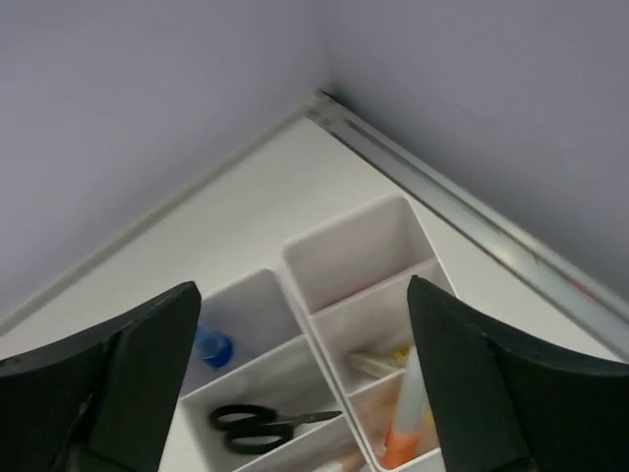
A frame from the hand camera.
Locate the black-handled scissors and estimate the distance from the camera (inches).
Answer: x=266, y=426, 10 in
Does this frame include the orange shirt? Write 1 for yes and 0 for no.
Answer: 0
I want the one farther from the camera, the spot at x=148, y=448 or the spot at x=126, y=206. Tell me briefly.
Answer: The spot at x=126, y=206, it's more distant.
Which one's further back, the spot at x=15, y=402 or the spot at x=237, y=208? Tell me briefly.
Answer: The spot at x=237, y=208 lies farther out.
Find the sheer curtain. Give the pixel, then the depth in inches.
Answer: This photo doesn't show any sheer curtain.
